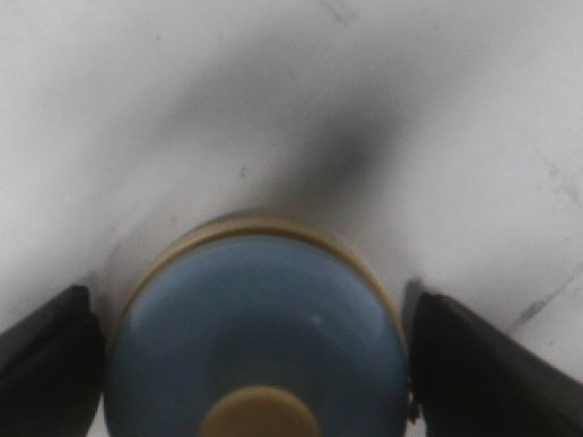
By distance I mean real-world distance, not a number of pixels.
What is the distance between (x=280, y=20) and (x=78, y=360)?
83 mm

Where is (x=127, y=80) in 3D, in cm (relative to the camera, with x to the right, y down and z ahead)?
(-3.7, -3.1, 12.3)

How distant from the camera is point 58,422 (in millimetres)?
92

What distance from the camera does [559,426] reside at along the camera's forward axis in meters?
0.073

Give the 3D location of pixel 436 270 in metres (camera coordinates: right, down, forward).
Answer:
(0.033, 0.012, 0.131)

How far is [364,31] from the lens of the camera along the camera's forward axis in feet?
0.411

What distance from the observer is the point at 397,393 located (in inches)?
3.95

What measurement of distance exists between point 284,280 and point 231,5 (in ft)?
0.215

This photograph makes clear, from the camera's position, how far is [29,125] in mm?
122

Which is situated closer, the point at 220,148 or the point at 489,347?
the point at 489,347

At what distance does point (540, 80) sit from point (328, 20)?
0.164 ft

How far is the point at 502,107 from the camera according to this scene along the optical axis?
0.129m

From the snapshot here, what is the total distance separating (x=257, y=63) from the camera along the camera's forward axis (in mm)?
124

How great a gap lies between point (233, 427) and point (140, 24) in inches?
3.45

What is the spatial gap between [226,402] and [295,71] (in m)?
0.074

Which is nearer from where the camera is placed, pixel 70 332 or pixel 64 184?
pixel 70 332

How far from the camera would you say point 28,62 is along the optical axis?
0.398ft

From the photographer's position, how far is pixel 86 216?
4.90 inches

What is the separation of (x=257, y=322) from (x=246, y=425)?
0.016m

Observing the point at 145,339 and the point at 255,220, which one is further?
the point at 255,220

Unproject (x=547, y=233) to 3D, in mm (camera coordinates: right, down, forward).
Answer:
(59, 3, 132)
